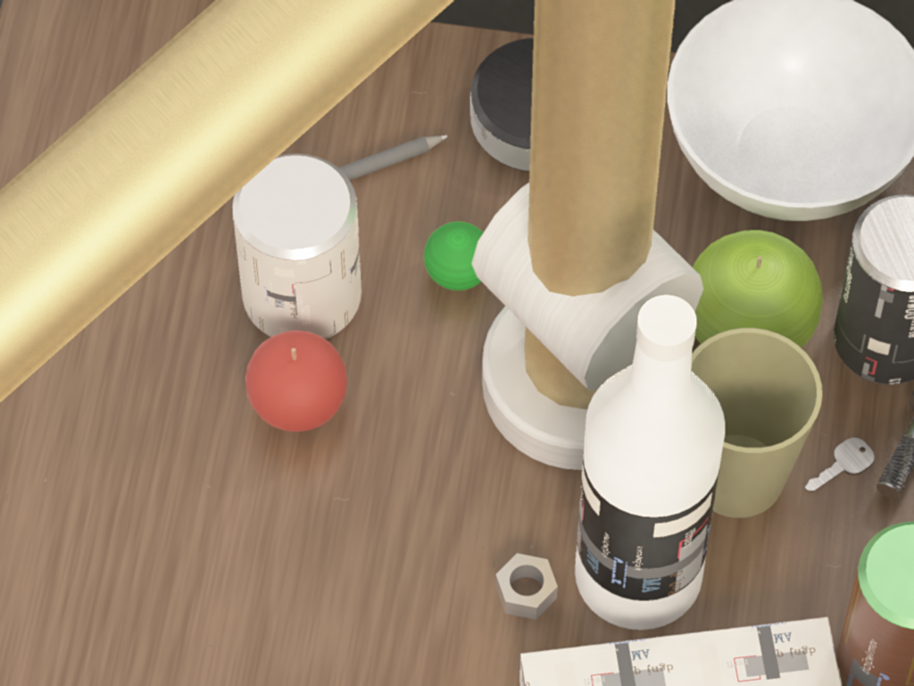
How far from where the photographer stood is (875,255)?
1.911 metres

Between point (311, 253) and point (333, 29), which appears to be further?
point (311, 253)

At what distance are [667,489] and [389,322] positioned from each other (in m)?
0.318

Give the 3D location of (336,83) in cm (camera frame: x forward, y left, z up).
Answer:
(145.1, 5.4, 11.5)

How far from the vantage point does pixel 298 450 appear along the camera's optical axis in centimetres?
198.6

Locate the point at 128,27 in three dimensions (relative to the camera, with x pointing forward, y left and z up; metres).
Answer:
(2.138, 0.215, 0.207)

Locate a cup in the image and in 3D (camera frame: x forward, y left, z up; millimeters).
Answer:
(758, 413), at (1963, -181, -42)

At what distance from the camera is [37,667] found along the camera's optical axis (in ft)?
6.284

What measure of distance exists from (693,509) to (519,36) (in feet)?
1.476

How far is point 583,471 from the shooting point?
182.4 cm

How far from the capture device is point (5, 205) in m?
1.437

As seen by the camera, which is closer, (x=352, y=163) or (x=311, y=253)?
(x=311, y=253)

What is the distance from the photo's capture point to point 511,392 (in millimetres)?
1965

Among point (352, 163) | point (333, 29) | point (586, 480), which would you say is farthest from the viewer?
point (352, 163)

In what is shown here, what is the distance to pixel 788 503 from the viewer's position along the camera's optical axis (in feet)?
6.457

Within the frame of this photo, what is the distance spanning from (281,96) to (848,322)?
62.6 cm

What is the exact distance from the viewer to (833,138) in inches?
82.34

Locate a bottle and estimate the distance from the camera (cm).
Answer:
[649,477], 176.1 cm

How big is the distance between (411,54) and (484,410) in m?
0.266
